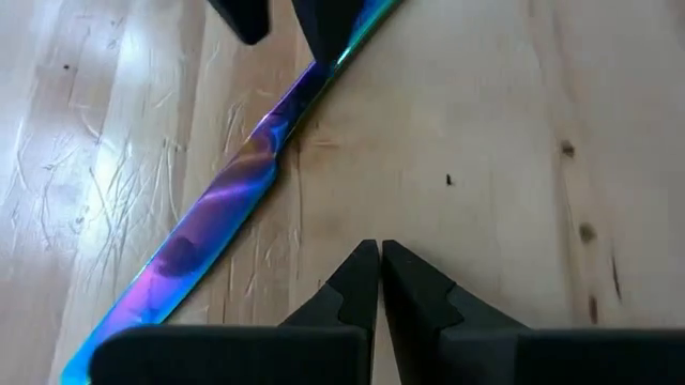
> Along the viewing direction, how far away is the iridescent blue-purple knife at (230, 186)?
Roughly 11.2 centimeters.
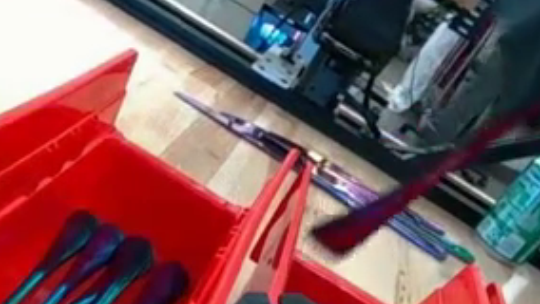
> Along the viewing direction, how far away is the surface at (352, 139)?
Roughly 77.2 centimeters.
